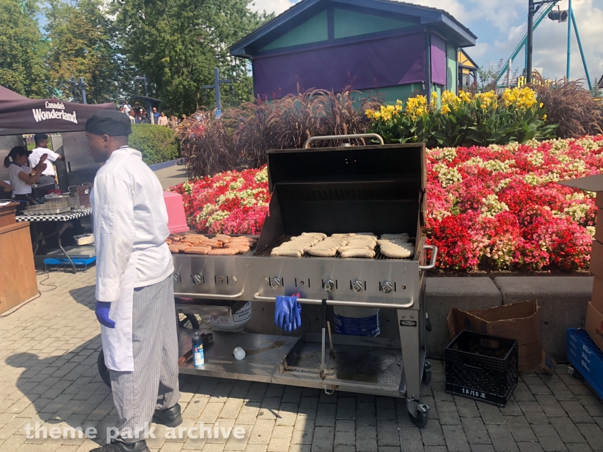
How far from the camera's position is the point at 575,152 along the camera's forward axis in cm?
664

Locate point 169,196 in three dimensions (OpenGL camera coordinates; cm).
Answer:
(-148, 33, -520)

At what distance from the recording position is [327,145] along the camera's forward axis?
852cm

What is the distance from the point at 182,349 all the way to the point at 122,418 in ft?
3.62

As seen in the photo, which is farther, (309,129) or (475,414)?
(309,129)

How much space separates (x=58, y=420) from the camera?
11.8ft

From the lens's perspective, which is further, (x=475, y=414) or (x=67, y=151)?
(x=67, y=151)

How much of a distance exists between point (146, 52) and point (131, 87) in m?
8.53

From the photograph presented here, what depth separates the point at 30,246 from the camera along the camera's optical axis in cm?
639

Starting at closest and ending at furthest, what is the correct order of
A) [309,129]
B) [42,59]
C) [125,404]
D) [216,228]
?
1. [125,404]
2. [216,228]
3. [309,129]
4. [42,59]

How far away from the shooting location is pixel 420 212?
11.8 feet

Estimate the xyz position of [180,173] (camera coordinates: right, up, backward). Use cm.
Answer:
(-466, 203, -1792)

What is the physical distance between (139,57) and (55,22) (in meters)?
22.2

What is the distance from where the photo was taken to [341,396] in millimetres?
3709

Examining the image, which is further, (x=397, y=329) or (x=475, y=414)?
(x=397, y=329)

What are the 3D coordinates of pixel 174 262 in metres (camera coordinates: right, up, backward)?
(-0.97, -0.28, -3.54)

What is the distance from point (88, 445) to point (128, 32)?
38496 millimetres

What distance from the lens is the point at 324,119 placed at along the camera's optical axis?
8.73 m

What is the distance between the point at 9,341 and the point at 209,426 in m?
3.06

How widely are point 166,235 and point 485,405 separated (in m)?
2.61

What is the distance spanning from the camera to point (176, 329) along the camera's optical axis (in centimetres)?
347

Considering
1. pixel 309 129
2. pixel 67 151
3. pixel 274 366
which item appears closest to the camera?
pixel 274 366

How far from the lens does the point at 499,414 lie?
130 inches
